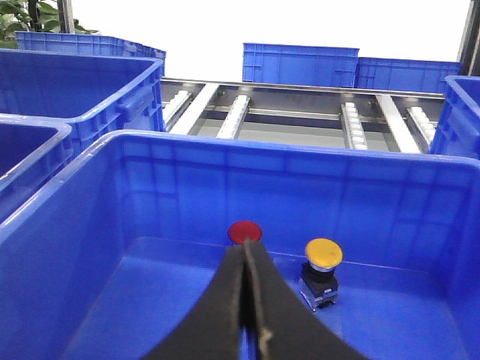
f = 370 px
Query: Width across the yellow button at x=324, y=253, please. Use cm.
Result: Around 3.7 cm
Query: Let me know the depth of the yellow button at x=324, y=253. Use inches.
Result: Around 15.0 in
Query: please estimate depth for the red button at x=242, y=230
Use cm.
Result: Around 40.9 cm
